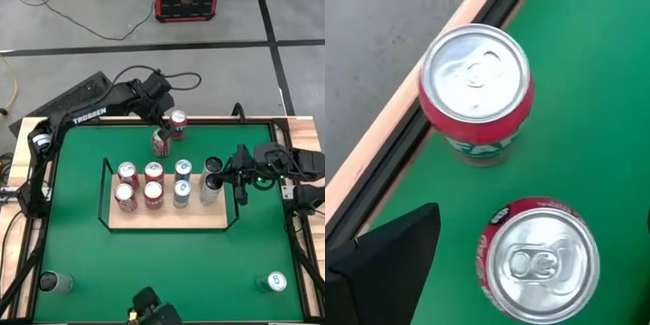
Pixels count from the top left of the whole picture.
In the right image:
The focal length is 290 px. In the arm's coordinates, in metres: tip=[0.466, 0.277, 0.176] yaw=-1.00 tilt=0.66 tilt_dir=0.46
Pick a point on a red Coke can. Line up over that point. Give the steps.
Red Coke can: at (537, 262)
Spot straight below the gripper: (534, 224)
Error right in the picture: about 0.001 m
Error up in the picture: about -0.017 m
Picture right, in the arm's axes = (cos(yaw), sin(yaw)) = (cos(-1.00), sin(-1.00)) = (0.540, -0.841)
Picture up, in the arm's axes = (-sin(yaw), cos(yaw)) = (0.841, 0.540)
Move = error right * picture right + error up * picture up = 0.001 * (0.540, -0.841) + (-0.017) * (0.841, 0.540) = (-0.014, -0.010) m
Goal = tip + move = (0.466, 0.277) + (-0.014, -0.010) = (0.452, 0.267) m
Length of the move = sqrt((-0.014)^2 + (-0.010)^2) = 0.017 m
Lined up already (within 0.02 m)? 0.017 < 0.02, so yes
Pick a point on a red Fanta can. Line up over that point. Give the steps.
Red Fanta can: at (475, 95)
Spot straight below the gripper: (534, 224)
Error right in the picture: about -0.030 m
Error up in the picture: about 0.062 m
Picture right, in the arm's axes = (cos(yaw), sin(yaw)) = (cos(-1.00), sin(-1.00)) = (0.540, -0.841)
Picture up, in the arm's axes = (-sin(yaw), cos(yaw)) = (0.841, 0.540)
Move = error right * picture right + error up * picture up = -0.030 * (0.540, -0.841) + 0.062 * (0.841, 0.540) = (0.036, 0.059) m
Goal = tip + move = (0.466, 0.277) + (0.036, 0.059) = (0.502, 0.336) m
Length of the move = sqrt(0.036^2 + 0.059^2) = 0.069 m
Lined up already (within 0.02 m)? 0.069 >= 0.02, so no
